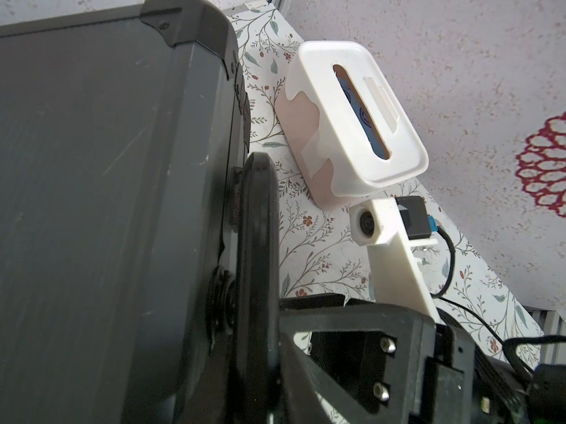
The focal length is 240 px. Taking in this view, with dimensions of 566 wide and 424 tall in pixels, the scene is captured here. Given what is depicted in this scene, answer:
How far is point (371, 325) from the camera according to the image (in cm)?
12.3

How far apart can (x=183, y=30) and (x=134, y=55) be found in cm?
2.7

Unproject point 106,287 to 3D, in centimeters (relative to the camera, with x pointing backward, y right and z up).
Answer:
(-7.4, -5.9, -2.4)

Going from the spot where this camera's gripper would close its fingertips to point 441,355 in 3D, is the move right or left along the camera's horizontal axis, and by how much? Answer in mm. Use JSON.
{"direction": "right", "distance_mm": 87}

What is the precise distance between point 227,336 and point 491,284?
0.49 metres

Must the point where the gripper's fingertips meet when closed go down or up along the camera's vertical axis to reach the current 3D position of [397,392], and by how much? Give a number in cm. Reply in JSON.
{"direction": "down", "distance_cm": 3.0}

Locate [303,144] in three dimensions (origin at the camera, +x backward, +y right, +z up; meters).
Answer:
(-0.301, 0.023, 0.080)

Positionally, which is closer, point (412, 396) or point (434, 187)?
point (412, 396)

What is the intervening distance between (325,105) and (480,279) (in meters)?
0.37

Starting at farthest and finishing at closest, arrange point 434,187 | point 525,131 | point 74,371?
point 434,187, point 525,131, point 74,371

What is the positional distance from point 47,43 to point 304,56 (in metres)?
0.24

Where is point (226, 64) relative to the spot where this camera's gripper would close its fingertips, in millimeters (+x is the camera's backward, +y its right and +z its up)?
(-22, -19, 119)

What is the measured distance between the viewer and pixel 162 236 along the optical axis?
0.256ft

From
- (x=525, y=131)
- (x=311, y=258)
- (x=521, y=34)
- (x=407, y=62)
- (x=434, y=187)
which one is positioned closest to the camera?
(x=311, y=258)

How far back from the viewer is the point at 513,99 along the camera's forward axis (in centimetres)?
35.4

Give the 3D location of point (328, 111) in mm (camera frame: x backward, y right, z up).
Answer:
(-261, 46, 101)

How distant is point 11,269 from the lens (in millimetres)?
74

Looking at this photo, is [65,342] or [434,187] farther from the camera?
[434,187]

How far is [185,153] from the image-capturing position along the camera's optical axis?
0.09 meters

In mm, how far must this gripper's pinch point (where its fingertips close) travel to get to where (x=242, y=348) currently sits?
37

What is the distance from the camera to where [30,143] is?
0.09 m

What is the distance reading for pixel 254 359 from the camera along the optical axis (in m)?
0.06

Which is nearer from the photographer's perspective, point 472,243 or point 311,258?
point 311,258

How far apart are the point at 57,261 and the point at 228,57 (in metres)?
0.11

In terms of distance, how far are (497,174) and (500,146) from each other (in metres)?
0.04

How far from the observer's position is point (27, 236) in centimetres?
7.8

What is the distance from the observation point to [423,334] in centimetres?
12.3
